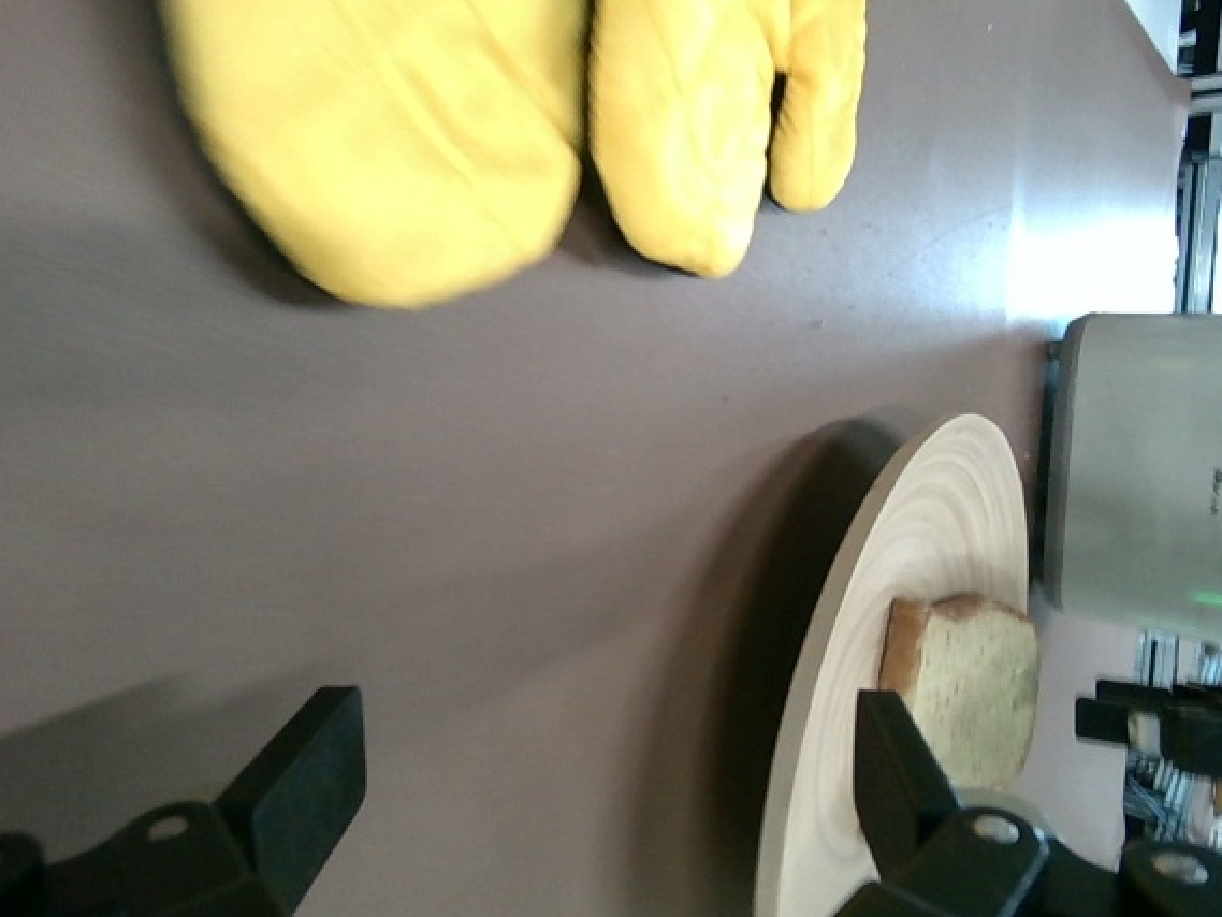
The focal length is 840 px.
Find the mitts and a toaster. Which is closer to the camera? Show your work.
Mitts: at (507, 71), depth ≈ 17.5 cm
Toaster: at (1193, 479), depth ≈ 57.0 cm
Depths: 17.5 < 57.0
Closer: mitts
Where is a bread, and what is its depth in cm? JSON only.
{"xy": [973, 677], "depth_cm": 39.0}
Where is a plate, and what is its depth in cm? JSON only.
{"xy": [911, 587], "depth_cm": 37.1}
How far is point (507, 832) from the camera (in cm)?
22.0
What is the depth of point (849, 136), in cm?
29.2
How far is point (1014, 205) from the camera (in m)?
0.540
